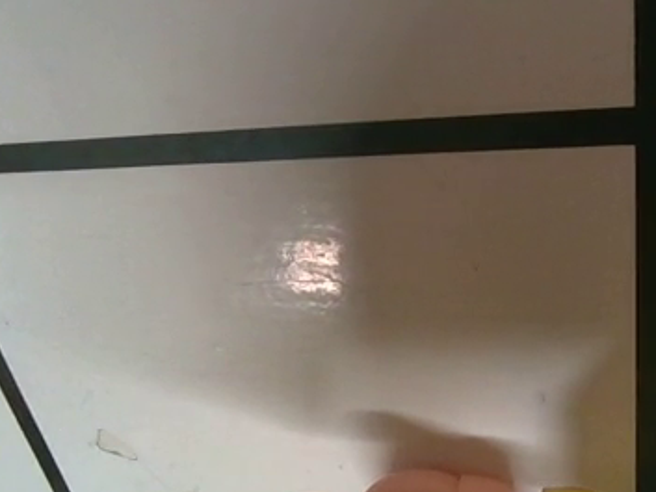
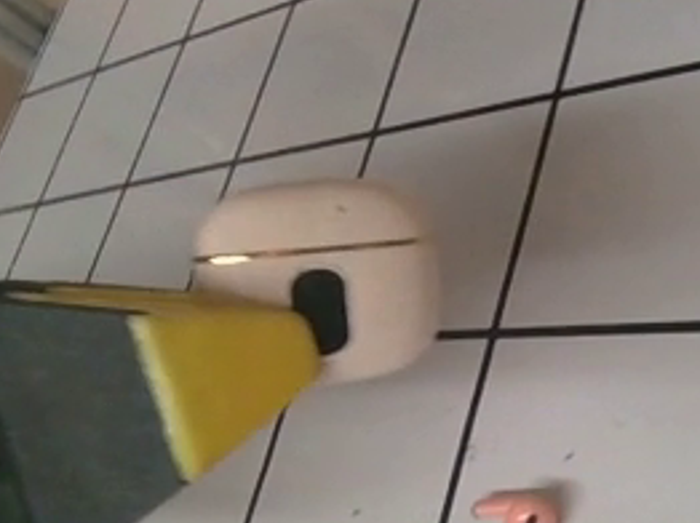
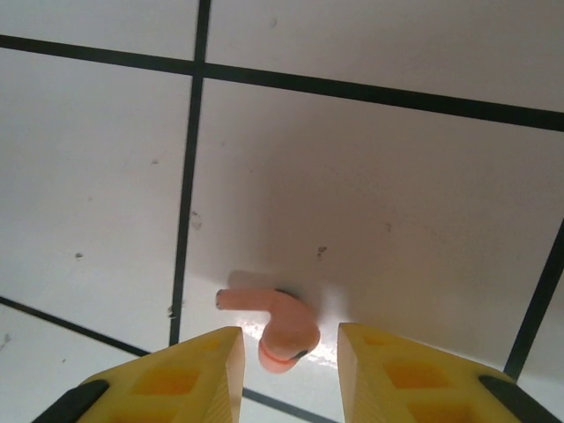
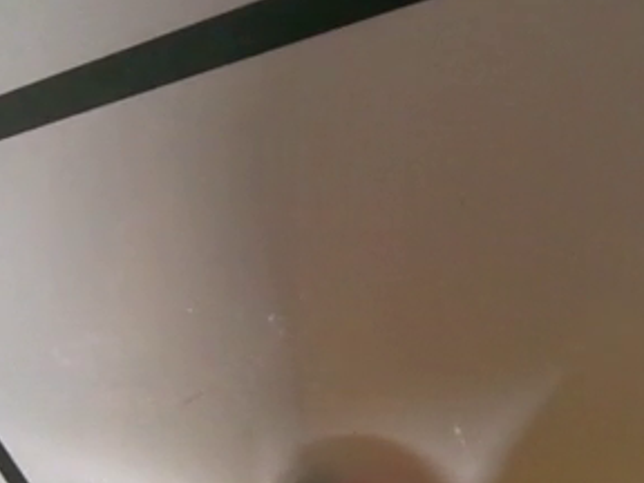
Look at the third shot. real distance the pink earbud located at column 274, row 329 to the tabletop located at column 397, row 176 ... 5 centimeters
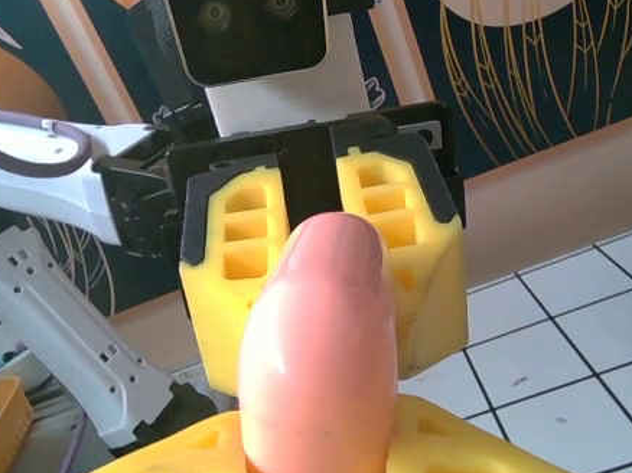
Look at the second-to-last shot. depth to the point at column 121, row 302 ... 9 centimeters
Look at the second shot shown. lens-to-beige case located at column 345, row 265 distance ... 23 centimeters
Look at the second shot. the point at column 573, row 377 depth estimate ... 33 centimeters
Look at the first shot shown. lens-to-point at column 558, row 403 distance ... 9 centimeters
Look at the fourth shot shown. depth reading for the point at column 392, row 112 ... 7 centimeters
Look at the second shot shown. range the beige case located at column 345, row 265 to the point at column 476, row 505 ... 13 centimeters
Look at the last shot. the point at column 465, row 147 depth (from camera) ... 74 centimeters
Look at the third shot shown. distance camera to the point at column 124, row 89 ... 11 centimeters
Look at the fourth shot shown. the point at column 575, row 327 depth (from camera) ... 7 centimeters
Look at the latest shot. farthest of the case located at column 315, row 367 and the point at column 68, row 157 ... The point at column 68, row 157
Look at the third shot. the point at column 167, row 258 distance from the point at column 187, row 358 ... 5 centimeters
